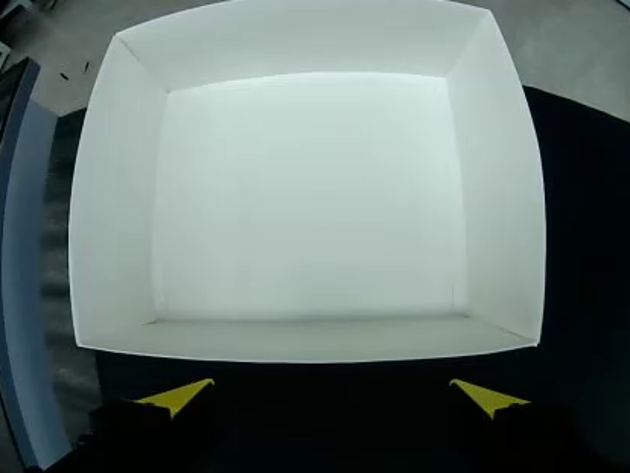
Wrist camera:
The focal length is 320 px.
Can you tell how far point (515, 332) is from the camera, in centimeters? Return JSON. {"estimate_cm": 22.5}
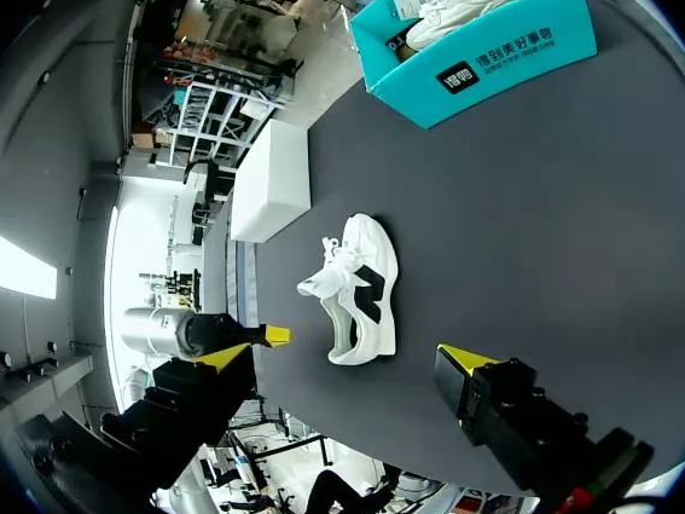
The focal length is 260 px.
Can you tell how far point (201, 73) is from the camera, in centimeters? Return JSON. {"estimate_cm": 219.0}
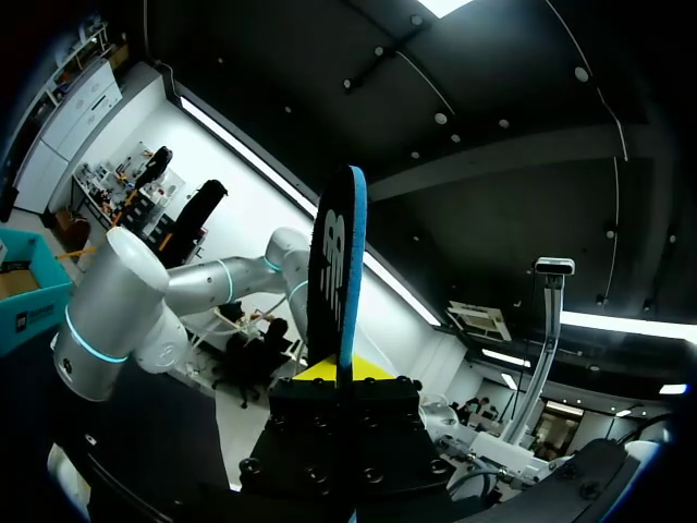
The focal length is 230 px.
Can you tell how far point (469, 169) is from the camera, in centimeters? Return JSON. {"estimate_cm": 162.6}
